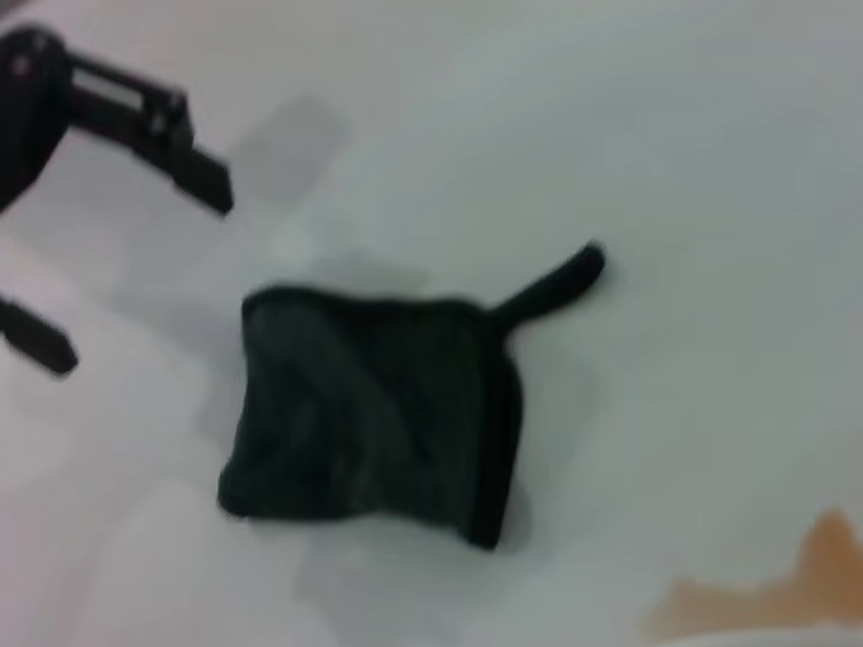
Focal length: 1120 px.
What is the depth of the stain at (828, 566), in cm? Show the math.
Actual size: about 3.4 cm
Edges: (827, 621), (830, 511)
Apparent size = sqrt((830 - 827)^2 + (621 - 511)^2) = 110 px
Distance = focal length * actual size / apparent size = 1120 * 3.4 / 110 = 34.6 cm
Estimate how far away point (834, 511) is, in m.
0.34
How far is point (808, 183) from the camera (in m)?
0.41
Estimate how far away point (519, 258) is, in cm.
42.7
